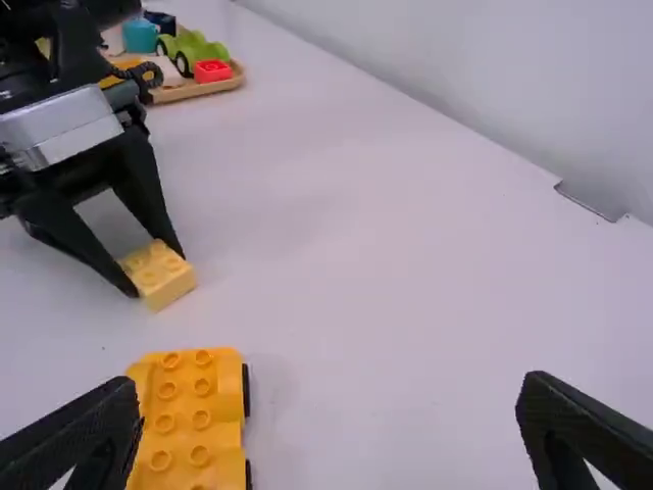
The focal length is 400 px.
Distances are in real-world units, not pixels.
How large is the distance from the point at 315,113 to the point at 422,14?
194 mm

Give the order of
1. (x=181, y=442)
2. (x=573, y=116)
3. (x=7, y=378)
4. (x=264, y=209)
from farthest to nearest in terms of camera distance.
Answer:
1. (x=573, y=116)
2. (x=264, y=209)
3. (x=7, y=378)
4. (x=181, y=442)

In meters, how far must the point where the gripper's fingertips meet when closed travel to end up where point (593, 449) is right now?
0.052

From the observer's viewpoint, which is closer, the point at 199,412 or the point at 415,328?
the point at 199,412

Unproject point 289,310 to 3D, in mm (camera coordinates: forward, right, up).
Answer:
(262, -25, -40)

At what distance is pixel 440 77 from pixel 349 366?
0.423 m

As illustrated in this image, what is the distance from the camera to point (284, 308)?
0.263 m

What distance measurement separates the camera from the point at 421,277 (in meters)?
0.295

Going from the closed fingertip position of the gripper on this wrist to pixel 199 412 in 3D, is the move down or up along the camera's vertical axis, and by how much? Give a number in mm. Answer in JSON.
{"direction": "down", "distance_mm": 42}

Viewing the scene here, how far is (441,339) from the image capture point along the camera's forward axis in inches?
10.17

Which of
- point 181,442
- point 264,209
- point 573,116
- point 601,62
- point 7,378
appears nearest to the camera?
point 181,442

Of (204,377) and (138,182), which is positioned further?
(138,182)

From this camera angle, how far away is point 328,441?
206 mm

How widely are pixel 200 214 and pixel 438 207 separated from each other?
205 mm

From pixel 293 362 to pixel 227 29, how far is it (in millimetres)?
603

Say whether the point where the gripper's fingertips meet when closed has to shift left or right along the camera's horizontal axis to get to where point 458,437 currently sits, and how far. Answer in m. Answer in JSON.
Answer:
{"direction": "right", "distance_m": 0.070}

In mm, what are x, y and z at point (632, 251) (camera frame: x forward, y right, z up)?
(345, 265, -2)

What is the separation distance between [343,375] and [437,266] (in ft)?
0.392

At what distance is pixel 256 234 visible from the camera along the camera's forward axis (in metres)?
0.310

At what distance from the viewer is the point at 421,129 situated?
465 millimetres

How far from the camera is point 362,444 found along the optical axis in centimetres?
20.6

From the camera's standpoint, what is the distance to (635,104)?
0.369m

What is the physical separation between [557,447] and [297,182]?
0.310 metres

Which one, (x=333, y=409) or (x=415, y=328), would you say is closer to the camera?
(x=333, y=409)

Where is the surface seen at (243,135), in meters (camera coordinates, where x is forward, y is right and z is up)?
(0.412, -0.087, 0.118)

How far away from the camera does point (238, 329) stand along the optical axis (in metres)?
0.248

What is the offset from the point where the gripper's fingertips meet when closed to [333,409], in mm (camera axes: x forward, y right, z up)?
(123, 2, -53)
